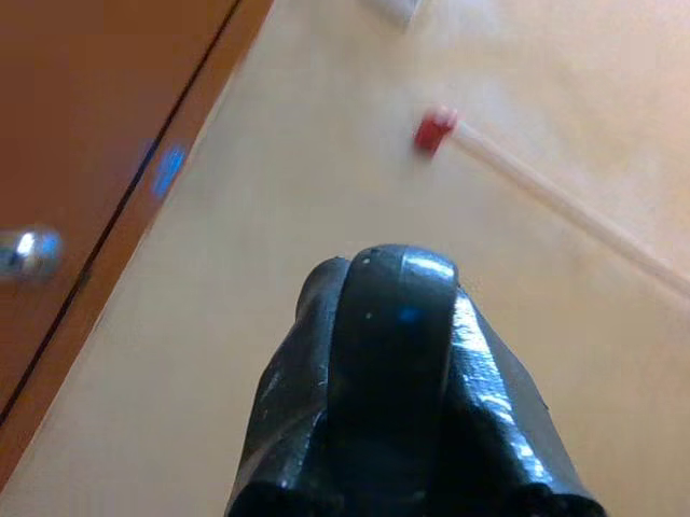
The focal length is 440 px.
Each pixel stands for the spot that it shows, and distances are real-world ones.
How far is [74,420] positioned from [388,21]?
2.079 feet

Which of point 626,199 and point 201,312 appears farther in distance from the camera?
point 626,199

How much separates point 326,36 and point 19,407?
1.846 ft

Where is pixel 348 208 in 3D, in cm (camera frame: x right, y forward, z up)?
(0.4, 56.3, 5.6)

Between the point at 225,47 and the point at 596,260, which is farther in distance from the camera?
the point at 596,260

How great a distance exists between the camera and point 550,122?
654 mm

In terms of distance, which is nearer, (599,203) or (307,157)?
(307,157)

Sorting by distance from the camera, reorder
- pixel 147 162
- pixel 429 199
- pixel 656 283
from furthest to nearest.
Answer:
1. pixel 656 283
2. pixel 429 199
3. pixel 147 162

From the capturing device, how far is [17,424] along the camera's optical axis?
468 millimetres

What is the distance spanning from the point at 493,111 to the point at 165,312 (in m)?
0.519

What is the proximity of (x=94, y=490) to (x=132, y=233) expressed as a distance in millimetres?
303

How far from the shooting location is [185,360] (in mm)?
523

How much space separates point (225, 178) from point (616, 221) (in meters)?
0.580

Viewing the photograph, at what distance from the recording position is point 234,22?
21.20 inches

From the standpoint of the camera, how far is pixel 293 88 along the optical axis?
1.804 ft

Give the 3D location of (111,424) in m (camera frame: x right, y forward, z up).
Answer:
(-0.273, 0.507, -0.203)

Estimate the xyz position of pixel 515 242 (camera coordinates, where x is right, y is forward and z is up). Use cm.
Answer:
(24.3, 62.2, 1.3)

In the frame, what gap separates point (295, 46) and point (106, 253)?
1.114ft

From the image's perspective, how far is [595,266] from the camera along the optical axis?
655mm

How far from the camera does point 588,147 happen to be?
0.668 metres

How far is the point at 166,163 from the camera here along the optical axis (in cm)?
50.8

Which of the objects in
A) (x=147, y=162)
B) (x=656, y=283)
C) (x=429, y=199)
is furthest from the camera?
(x=656, y=283)

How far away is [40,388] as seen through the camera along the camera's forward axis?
474mm
